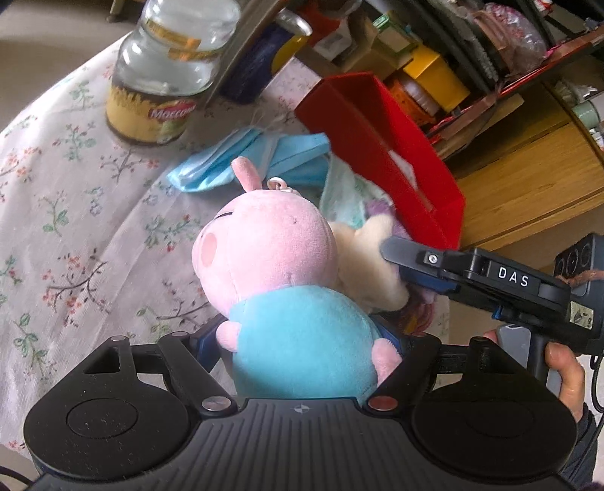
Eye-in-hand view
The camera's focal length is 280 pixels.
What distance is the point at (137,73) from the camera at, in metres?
0.123
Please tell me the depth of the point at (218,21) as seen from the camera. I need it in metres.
0.116
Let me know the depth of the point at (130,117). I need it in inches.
6.0
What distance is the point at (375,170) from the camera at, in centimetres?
32.5
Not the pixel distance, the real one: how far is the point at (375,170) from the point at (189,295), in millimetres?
254
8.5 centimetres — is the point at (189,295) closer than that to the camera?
no
